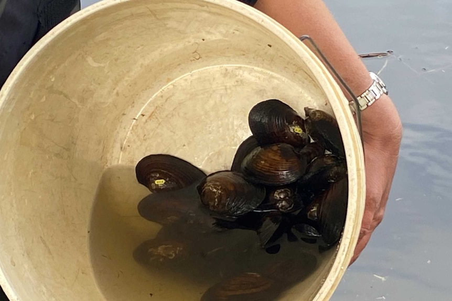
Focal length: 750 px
viewer distance to the dark mussel shell at pixel (167, 173) = 0.856 meters.
measured depth of the wristwatch at pixel (370, 93) = 0.817 meters.
the wristwatch at pixel (370, 93) distance from the mussel shell at pixel (175, 208) = 0.255 meters.
Euclidean distance the dark mussel shell at pixel (167, 173) to the metal bucket handle at pixel (342, 82) = 0.244 meters.
the mussel shell at pixel (175, 208) vs the metal bucket handle at pixel (342, 82) farther = The mussel shell.
direct distance point (110, 160)–point (65, 77) = 0.165 meters.
point (113, 110) z-depth = 0.898 meters.
